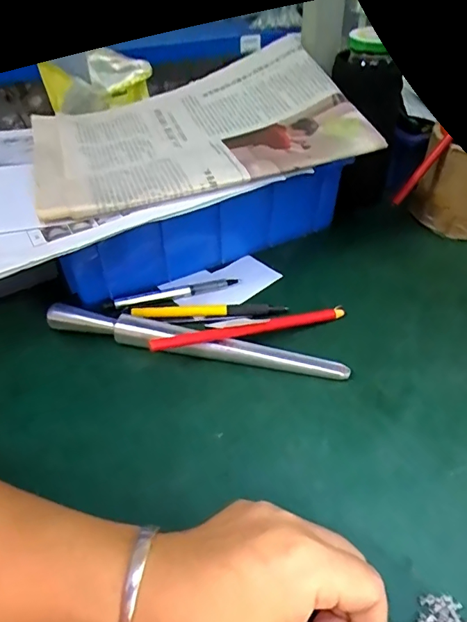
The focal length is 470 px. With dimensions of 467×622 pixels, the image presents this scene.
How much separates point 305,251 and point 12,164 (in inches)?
11.67

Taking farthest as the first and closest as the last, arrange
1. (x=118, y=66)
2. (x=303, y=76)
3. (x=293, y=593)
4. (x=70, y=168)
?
(x=118, y=66)
(x=303, y=76)
(x=70, y=168)
(x=293, y=593)

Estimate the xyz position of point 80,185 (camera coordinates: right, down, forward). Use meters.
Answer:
(-0.125, -0.103, 0.387)

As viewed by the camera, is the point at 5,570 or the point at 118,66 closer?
the point at 5,570

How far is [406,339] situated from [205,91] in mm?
303

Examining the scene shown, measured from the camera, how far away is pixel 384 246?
0.460 m

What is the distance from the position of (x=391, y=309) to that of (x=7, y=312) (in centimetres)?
34.1

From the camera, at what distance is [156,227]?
1.197 ft

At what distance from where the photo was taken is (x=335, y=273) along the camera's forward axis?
1.426 ft

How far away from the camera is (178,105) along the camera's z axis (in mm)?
445

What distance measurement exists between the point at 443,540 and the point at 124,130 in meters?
0.414

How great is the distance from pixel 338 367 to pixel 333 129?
200 millimetres

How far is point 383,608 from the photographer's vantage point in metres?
0.212

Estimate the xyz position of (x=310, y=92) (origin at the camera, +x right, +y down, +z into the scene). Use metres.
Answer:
(0.068, -0.195, 0.420)

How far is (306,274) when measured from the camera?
43.5cm

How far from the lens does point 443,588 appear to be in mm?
249

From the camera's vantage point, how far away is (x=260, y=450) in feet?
1.014

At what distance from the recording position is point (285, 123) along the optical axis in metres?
0.413

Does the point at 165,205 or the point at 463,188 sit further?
the point at 463,188

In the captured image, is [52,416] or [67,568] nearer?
[67,568]

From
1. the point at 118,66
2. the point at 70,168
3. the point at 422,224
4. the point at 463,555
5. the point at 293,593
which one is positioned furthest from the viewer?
the point at 118,66

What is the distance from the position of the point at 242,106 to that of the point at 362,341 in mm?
241

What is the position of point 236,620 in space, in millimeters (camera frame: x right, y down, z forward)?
(1, 128, 195)
